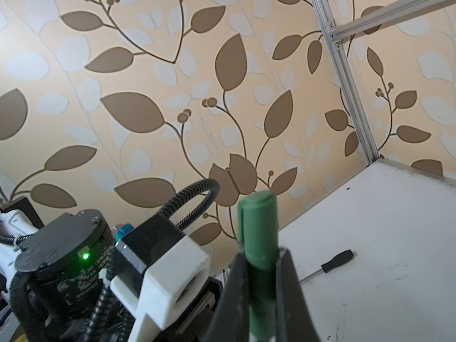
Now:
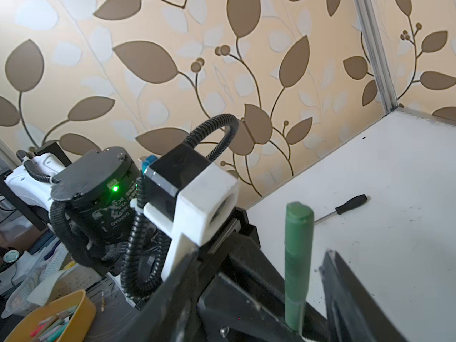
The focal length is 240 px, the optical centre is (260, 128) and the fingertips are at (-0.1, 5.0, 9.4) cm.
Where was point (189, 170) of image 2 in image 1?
[160, 244]
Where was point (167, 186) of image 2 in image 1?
[136, 261]
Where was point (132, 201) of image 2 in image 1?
[102, 271]
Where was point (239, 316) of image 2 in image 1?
out of view
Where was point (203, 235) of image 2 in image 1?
[167, 317]
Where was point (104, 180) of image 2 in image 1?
[74, 248]
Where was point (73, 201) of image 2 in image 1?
[39, 272]
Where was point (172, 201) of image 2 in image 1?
[139, 278]
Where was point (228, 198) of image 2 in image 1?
[198, 274]
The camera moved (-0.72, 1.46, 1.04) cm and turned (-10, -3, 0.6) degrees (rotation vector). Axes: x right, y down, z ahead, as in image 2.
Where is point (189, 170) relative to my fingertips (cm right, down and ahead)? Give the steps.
Same point in image 1: (160, 244)
Lens distortion: small, but non-square pixels can throw off triangulation
Depth ≈ 13.7 cm
Right of the camera = (x − centre x) × depth / focal length = (189 − 260) × 13.7 / 240 = -4.1 cm
Down from the camera = (y − centre y) × depth / focal length = (170 − 128) × 13.7 / 240 = 2.4 cm
Offset = (right, down, depth) − fingertips = (-4.1, 2.4, 13.7) − (-0.1, 5.0, 9.4) = (-4.0, -2.6, 4.3) cm
Is that point where the fingertips would close? no
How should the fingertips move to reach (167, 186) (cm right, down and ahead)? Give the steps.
Same point in image 1: (136, 261)
Lens distortion: small, but non-square pixels can throw off triangulation
Depth ≈ 12.8 cm
Right of the camera ≈ -5.0 cm
Down from the camera ≈ 2.9 cm
Offset = (right, down, depth) − fingertips = (-5.0, 2.9, 12.8) − (-0.1, 5.0, 9.4) = (-4.9, -2.1, 3.4) cm
Is that point where the fingertips would close? no
